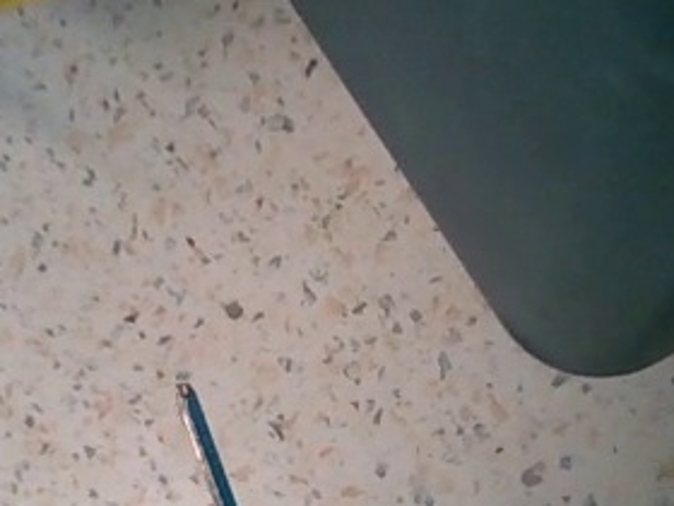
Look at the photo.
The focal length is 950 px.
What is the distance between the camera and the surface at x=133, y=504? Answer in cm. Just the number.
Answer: 17.8
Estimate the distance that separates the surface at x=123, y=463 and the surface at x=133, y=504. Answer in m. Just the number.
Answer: 0.008
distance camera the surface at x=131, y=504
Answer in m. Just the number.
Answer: 0.178
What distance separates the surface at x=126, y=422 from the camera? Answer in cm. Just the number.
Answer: 18.2
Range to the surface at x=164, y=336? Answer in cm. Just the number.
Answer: 18.3
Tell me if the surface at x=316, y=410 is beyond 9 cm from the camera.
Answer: yes
